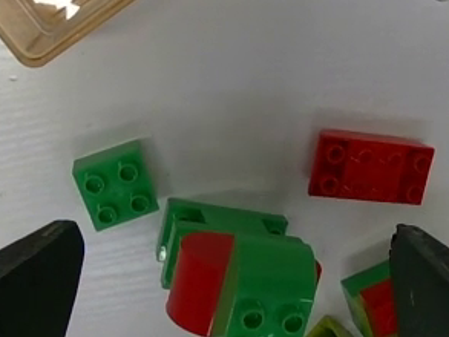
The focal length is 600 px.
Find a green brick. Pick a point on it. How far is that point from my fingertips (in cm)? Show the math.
Where the fingertips would meet: pixel (225, 238), depth ~ 14.9 cm
Green brick: pixel (115, 184), depth ~ 27.7 cm
Ahead = object depth - fingertip depth = 27.7 - 14.9 = 12.8 cm
Right of the fingertips ~ -5.6 cm
Down from the fingertips ~ -1.0 cm
Total distance = sqrt(ahead**2 + right**2 + down**2) = sqrt(12.8**2 + (-5.6)**2 + (-1.0)**2) = 14.0 cm
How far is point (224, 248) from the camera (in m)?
0.257
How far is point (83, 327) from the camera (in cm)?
31.5
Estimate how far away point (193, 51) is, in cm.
28.6
